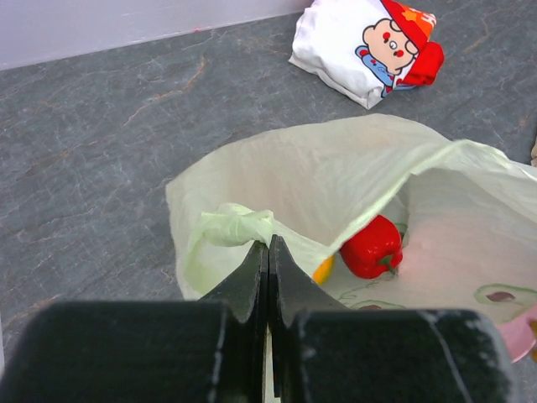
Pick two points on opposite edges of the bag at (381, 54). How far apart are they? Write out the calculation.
True span ≈ 24.2 cm
Edge pixels: (297, 25), (435, 74)
Apparent span = sqrt((435 - 297)^2 + (74 - 25)^2) = 146 px
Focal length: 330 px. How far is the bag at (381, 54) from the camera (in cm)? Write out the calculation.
Distance from the camera = focal length * true span / apparent span = 330 * 24.2 / 146 = 54.7 cm
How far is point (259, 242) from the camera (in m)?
0.14
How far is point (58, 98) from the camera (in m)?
0.51
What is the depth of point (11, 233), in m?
0.43
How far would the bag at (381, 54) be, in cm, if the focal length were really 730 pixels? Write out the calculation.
Distance from the camera = focal length * true span / apparent span = 730 * 24.2 / 146 = 121.0 cm
